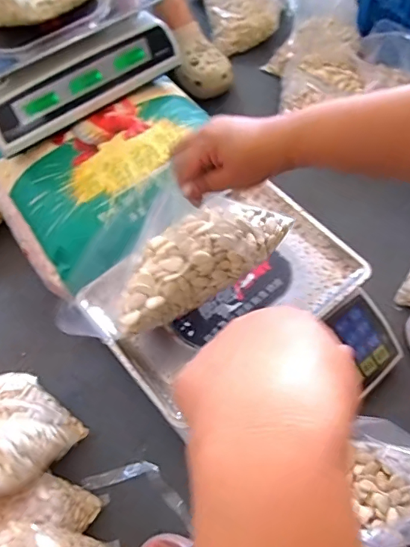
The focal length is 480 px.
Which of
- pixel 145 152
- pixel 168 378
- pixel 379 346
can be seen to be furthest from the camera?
pixel 145 152

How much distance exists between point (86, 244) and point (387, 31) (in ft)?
2.109

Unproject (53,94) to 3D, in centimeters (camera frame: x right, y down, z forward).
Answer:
(-22.3, -26.2, 72.0)

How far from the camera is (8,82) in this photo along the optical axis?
70.2cm

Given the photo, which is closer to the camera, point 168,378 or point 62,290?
point 168,378

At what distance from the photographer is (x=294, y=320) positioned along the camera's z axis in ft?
0.695

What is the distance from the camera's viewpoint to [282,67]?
99.7 cm

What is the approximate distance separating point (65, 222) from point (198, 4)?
732 millimetres

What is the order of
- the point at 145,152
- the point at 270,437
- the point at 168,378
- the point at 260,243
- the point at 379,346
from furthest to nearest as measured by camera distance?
the point at 145,152 → the point at 379,346 → the point at 168,378 → the point at 260,243 → the point at 270,437

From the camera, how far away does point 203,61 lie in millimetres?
954

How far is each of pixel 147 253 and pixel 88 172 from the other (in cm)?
22.9

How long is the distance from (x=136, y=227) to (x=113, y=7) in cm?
36.3

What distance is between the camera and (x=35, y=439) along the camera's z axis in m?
0.538

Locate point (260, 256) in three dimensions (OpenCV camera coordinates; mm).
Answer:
(62, -17, 536)

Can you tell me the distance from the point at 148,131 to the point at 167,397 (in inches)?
16.53

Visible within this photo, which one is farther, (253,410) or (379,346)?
(379,346)

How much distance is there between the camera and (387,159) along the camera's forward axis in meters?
0.371

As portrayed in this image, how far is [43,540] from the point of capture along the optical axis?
0.475 metres

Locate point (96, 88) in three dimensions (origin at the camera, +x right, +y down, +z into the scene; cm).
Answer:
(-16.9, -28.4, 75.6)

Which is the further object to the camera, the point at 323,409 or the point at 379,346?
the point at 379,346

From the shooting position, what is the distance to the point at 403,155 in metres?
0.365

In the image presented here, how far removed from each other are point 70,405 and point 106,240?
25.2cm

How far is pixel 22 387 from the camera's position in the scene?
626 millimetres
